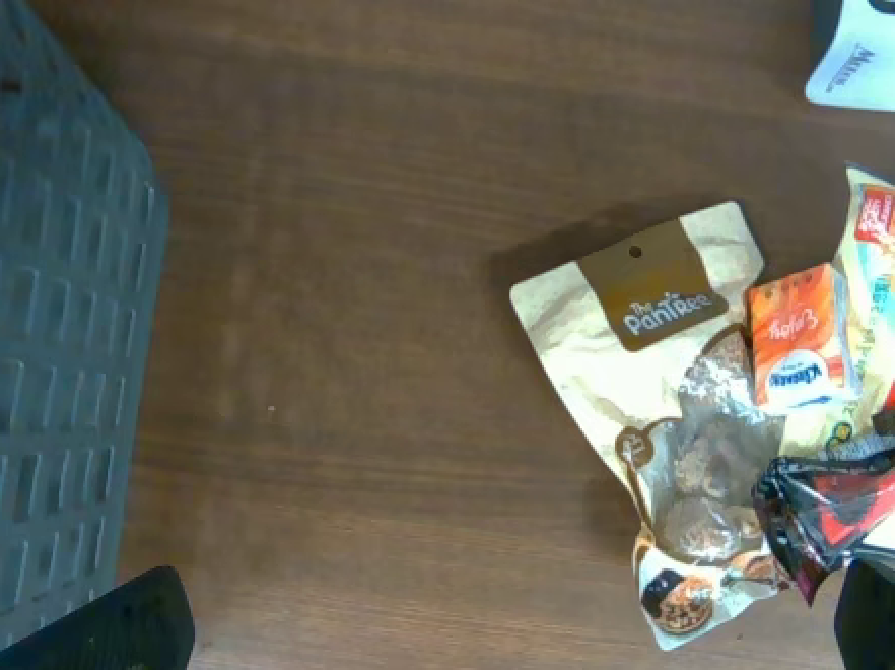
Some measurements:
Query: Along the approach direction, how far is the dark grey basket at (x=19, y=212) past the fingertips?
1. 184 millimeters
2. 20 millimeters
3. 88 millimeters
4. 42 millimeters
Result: 1
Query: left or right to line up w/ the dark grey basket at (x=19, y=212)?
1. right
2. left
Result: 2
